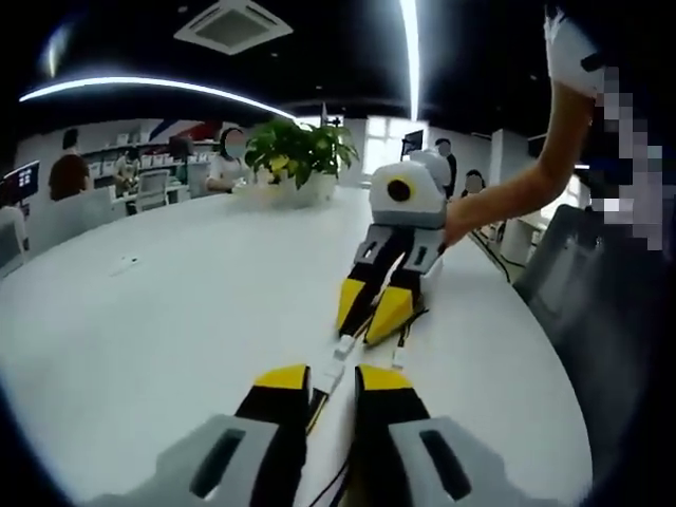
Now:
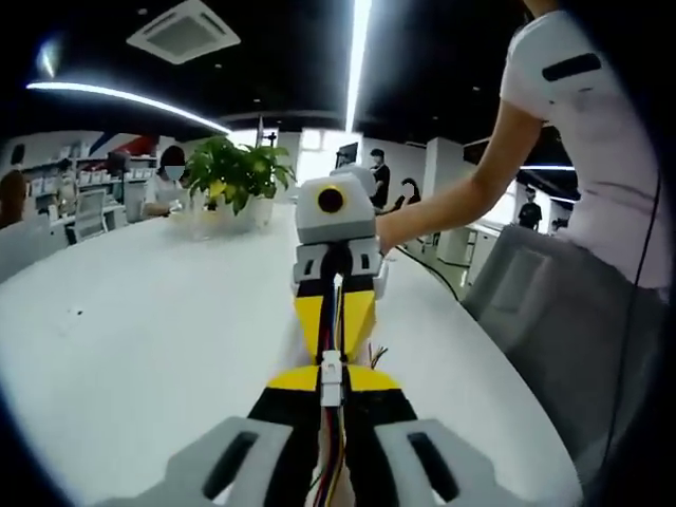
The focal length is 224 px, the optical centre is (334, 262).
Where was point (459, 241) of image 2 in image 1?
[523, 239]
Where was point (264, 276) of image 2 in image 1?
[319, 241]
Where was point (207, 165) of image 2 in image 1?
[270, 143]
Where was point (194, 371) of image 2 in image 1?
[233, 308]
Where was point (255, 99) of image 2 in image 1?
[317, 86]
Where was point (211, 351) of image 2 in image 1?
[254, 294]
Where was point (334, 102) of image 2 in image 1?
[397, 91]
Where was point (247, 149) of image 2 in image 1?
[309, 128]
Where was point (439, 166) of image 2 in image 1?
[504, 158]
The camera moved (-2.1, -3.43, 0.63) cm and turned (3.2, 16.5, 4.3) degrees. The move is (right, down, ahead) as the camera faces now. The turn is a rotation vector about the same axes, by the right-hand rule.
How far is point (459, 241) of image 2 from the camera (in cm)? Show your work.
Same point in image 1: (523, 239)
Lens distortion: too large to triangulate
Depth ≈ 366.8 cm
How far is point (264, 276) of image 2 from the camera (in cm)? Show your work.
Same point in image 1: (319, 241)
Lens distortion: small
Corrected for the turn = (319, 241) rotated by (-3.2, -16.5, -4.3) degrees = (250, 256)
Parallax in y = 256 − 276 = -20 px
Pixels from centre = 256 − 262 = -6 px
Depth = (focal length × move down − pixels from centre × move ahead) / parallax = (224 × (-3.43) − (-6) × 0.63) / (-20) = (-768.32 − (-3.78)) / (-20) = -764.54 / (-20) = 38.2 cm
